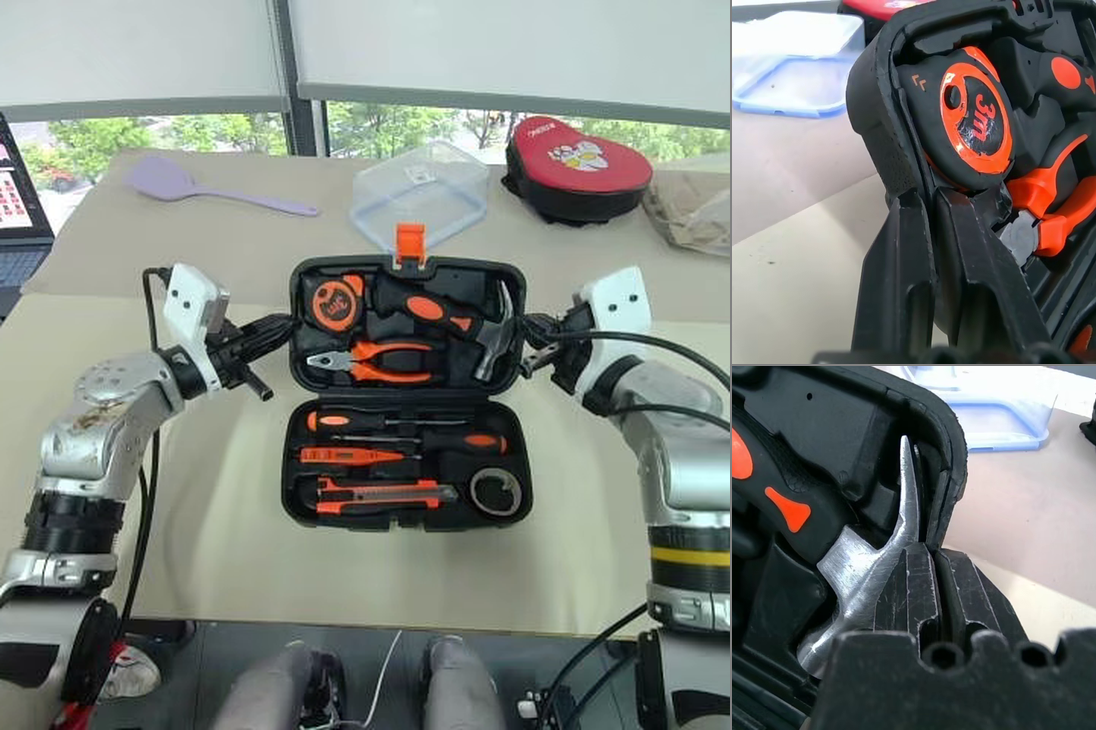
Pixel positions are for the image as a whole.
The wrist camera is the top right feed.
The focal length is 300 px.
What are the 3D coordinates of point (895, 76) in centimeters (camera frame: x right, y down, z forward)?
(-0.6, -3.4, 9.6)

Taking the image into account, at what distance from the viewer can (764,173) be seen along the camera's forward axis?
218mm

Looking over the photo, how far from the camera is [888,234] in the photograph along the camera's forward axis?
2.82 inches

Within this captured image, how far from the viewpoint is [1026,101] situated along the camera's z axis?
0.14 metres

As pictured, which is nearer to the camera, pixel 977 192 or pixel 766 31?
pixel 977 192

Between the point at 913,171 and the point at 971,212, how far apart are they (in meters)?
0.02

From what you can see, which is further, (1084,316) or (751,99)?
(751,99)

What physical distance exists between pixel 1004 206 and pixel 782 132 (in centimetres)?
21.7

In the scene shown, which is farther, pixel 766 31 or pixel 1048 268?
pixel 766 31

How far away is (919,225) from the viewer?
73 mm

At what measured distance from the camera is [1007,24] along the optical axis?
0.456 ft

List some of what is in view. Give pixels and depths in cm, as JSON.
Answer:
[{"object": "tape measure", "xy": [976, 113], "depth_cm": 11.5}]

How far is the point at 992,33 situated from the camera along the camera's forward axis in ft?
0.45

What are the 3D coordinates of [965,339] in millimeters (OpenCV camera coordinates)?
(11, 34, 65)

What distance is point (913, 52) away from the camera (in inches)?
4.19

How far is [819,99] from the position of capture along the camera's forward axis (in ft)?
0.98

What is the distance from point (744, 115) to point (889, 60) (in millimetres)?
250

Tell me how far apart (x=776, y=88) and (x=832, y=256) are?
0.21 m
